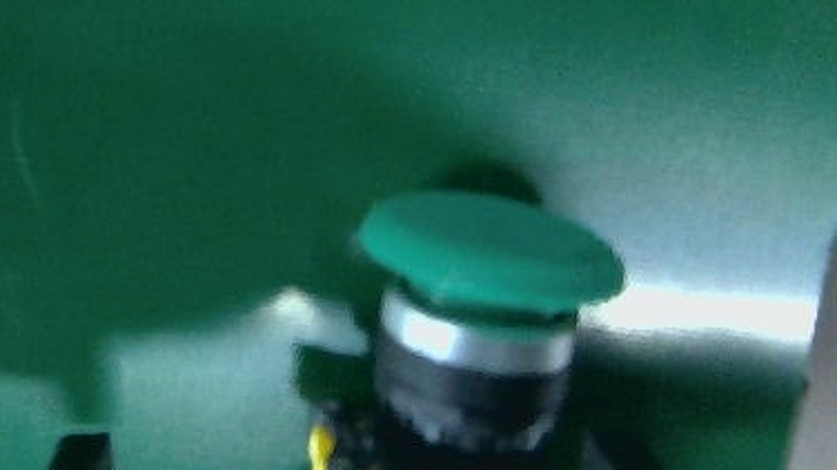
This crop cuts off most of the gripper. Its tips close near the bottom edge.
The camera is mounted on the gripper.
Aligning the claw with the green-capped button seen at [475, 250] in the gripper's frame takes 18 millimetres right and 35 millimetres up.
